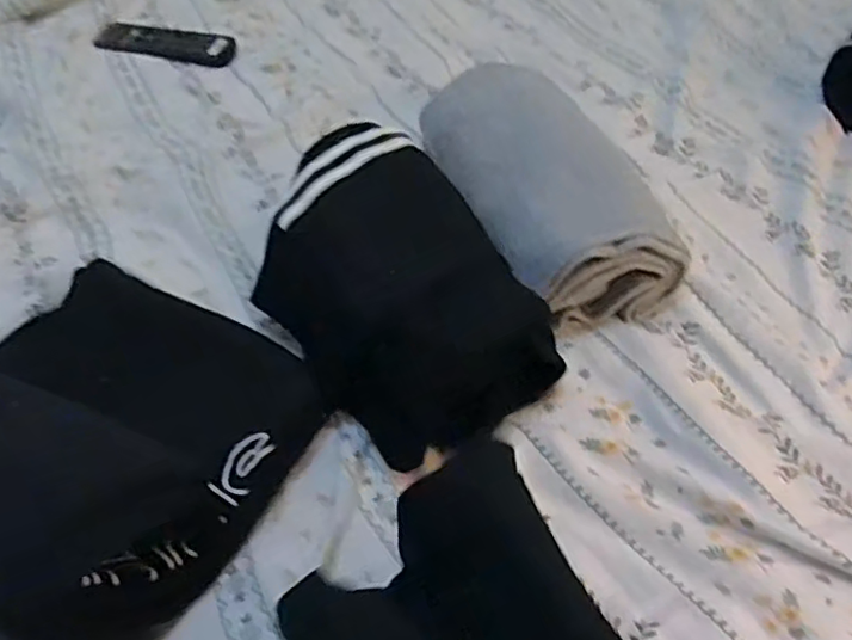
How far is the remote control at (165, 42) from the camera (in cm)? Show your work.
Opposite edges: (98, 34), (236, 54)
Physical span across the view ≈ 16.1 cm
Span in pixels = √((236 - 98)² + (54 - 34)²) = 139 px
Focal length ≈ 710 px
Distance from the camera = focal length · physical span / span in pixels = 710 · 16.1 / 139 = 82.2 cm
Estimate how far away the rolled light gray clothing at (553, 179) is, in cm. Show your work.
Opposite edges: (467, 70), (645, 316)
Physical span across the view ≈ 24.8 cm
Span in pixels = √((645 - 467)² + (316 - 70)²) = 304 px
Distance from the camera = focal length · physical span / span in pixels = 710 · 24.8 / 304 = 57.9 cm
